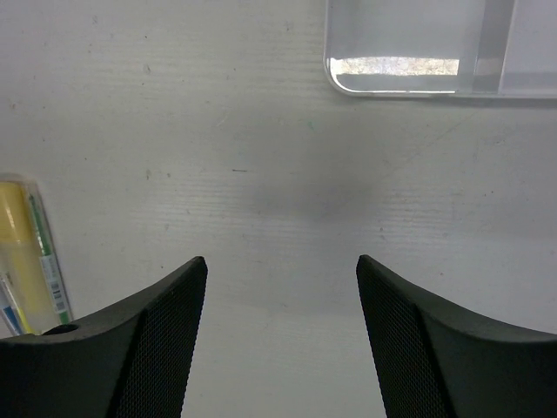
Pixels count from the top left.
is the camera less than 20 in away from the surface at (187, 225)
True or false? True
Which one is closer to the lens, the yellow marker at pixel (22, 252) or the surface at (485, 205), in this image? The surface at (485, 205)
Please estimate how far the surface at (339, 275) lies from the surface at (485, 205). 3.8 in
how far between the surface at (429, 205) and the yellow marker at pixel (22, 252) 11.1 in
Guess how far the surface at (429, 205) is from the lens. 8.0 in
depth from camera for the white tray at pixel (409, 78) 7.3 in
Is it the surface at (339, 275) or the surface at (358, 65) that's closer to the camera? The surface at (358, 65)
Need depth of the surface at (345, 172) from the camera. 8.1 in
